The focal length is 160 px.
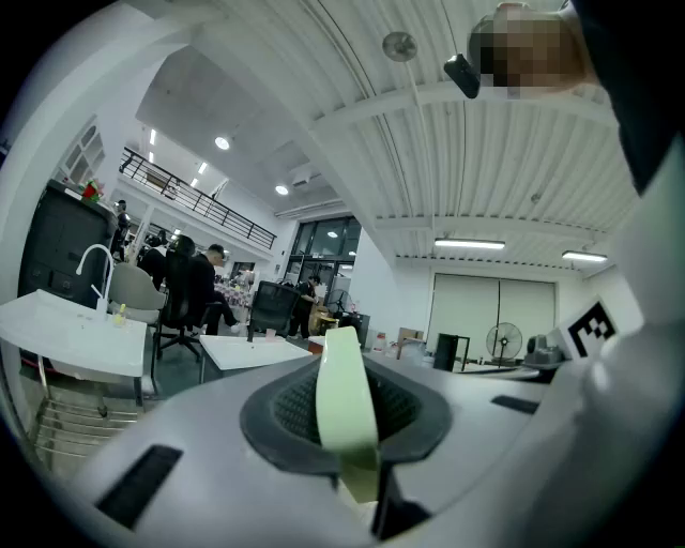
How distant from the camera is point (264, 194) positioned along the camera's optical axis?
632.6 cm

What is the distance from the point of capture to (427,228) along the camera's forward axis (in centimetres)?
242.0

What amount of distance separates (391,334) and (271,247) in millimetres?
6292

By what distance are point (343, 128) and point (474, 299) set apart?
4.427m

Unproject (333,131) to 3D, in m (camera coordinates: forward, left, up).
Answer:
(1.327, 0.084, 1.468)

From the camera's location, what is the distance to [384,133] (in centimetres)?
129.2

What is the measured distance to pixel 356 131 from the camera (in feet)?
4.384

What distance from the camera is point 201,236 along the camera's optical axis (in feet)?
15.619

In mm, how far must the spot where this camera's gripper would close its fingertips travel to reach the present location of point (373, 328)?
4374

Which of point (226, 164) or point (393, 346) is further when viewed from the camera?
point (226, 164)

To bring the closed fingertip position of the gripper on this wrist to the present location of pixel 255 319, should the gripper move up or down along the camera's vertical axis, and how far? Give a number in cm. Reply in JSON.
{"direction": "down", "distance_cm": 45.1}

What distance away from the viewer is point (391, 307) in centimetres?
416.6

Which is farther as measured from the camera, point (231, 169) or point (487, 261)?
point (231, 169)

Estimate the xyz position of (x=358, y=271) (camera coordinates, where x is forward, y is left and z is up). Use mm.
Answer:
(4909, -499, 106)

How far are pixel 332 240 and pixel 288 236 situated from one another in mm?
2150

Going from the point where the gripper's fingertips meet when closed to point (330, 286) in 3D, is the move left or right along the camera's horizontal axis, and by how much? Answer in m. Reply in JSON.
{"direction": "left", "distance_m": 0.416}

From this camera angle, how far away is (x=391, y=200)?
91.00 inches

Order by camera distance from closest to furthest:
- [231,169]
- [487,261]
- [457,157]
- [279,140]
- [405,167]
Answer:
[457,157]
[405,167]
[487,261]
[279,140]
[231,169]

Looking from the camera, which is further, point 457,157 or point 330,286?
point 330,286

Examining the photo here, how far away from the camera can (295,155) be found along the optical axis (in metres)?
4.676

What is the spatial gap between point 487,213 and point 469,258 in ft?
6.211

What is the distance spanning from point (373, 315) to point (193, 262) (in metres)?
4.009

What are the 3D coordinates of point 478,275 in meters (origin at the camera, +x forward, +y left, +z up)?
(3.405, -3.503, -0.020)

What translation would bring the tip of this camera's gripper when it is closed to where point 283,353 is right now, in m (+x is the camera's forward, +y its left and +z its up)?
(0.949, 0.429, -0.516)

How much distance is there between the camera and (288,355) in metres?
1.051

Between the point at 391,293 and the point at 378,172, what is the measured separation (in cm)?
315.6

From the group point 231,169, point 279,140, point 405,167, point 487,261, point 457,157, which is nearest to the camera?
point 457,157
